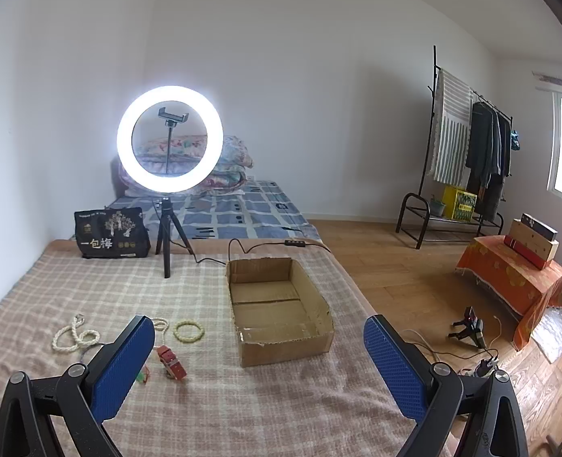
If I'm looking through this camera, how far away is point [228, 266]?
approx. 0.558 metres
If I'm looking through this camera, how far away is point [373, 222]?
approx. 2.168 metres
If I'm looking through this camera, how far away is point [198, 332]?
approx. 0.423 metres
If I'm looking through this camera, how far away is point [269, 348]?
approx. 0.352 metres
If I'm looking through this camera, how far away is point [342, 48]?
approx. 1.546 metres
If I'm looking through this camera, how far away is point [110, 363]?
approx. 0.061 metres
